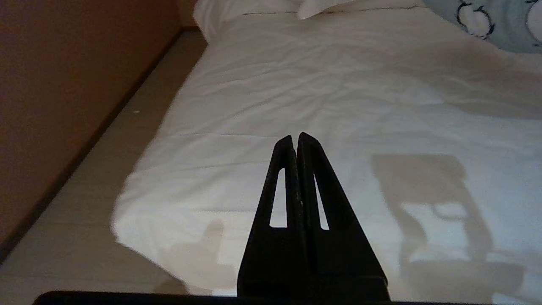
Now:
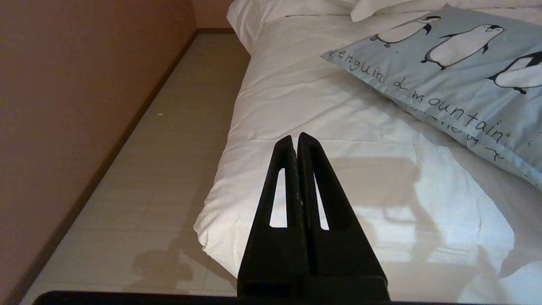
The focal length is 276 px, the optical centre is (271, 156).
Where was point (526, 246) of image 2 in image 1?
[409, 240]
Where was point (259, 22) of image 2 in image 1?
[219, 20]
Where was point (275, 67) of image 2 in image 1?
[216, 65]
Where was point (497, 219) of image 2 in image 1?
[386, 214]
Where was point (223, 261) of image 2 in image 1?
[142, 252]
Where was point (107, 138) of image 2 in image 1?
[77, 134]
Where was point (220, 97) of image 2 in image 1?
hidden
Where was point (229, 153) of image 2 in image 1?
[148, 148]
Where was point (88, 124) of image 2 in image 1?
[55, 121]
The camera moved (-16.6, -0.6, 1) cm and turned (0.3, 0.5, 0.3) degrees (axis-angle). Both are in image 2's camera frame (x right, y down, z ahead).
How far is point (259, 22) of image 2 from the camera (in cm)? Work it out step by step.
Same point in image 1: (219, 20)
Lens distortion: small
Without the rotation = (219, 20) rotated by (-0.3, -0.5, -0.3) degrees = (216, 22)
Disparity in x = 216 - 259 = -43 px
Pixels from centre = 216 - 271 = -55 px
Depth = (focal length * move right - pixels from centre * move ahead) / disparity = (276 * (-16.6) - (-55) * 1) / (-43) = (-4581.6 - (-55)) / (-43) = -4526.6 / (-43) = 105.3 cm
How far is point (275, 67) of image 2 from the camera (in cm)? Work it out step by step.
Same point in image 1: (216, 65)
Lens distortion: small
Without the rotation = (216, 65) rotated by (-0.3, -0.5, -0.3) degrees = (213, 67)
Disparity in x = 213 - 275 = -62 px
Pixels from centre = 213 - 271 = -58 px
Depth = (focal length * move right - pixels from centre * move ahead) / disparity = (276 * (-16.6) - (-58) * 1) / (-62) = (-4581.6 - (-58)) / (-62) = -4523.6 / (-62) = 73.0 cm
